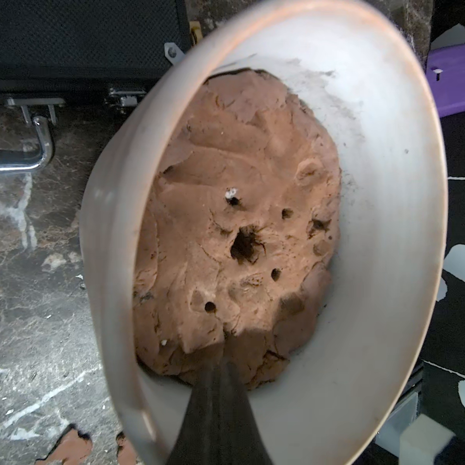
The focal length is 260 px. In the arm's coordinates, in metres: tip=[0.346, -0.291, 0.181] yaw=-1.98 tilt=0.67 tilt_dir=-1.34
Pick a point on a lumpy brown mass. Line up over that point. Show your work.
Lumpy brown mass: at (235, 221)
Where the gripper would land: (183, 336)
Offset right in the image: about 0.023 m
Offset up in the image: about 0.050 m
Image right, in the arm's axes = (cos(yaw), sin(yaw)) = (cos(-1.98), sin(-1.98)) = (-0.398, -0.917)
Image up, in the arm's axes = (-sin(yaw), cos(yaw)) = (0.917, -0.398)
Move = offset right * image right + offset up * image up = 0.023 * (-0.398, -0.917) + 0.050 * (0.917, -0.398) = (0.037, -0.041) m
New position = tip + move = (0.346, -0.291) + (0.037, -0.041) = (0.383, -0.332) m
Length of the move = sqrt(0.037^2 + (-0.041)^2) = 0.055 m
Already lined up (within 0.02 m)? 0.055 >= 0.02, so no
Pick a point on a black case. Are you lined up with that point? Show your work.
Black case: at (15, 40)
Where the gripper would land: (183, 336)
Offset right in the image: about -0.062 m
Offset up in the image: about 0.137 m
Image right, in the arm's axes = (cos(yaw), sin(yaw)) = (cos(-1.98), sin(-1.98)) = (-0.398, -0.917)
Image up, in the arm's axes = (-sin(yaw), cos(yaw)) = (0.917, -0.398)
Move = offset right * image right + offset up * image up = -0.062 * (-0.398, -0.917) + 0.137 * (0.917, -0.398) = (0.150, 0.002) m
New position = tip + move = (0.346, -0.291) + (0.150, 0.002) = (0.496, -0.289) m
Length of the move = sqrt(0.150^2 + 0.002^2) = 0.150 m
Lined up (within 0.02 m)? 0.150 >= 0.02, so no
